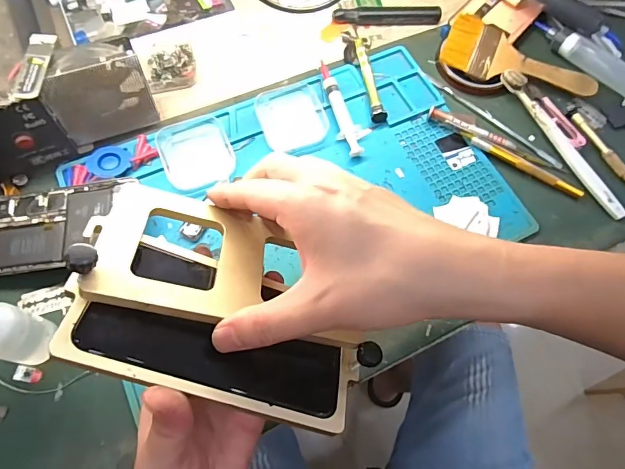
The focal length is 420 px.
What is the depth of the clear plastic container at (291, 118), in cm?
41.8
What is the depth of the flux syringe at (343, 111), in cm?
42.5
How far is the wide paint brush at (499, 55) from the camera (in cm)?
45.6
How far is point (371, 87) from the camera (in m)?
0.43
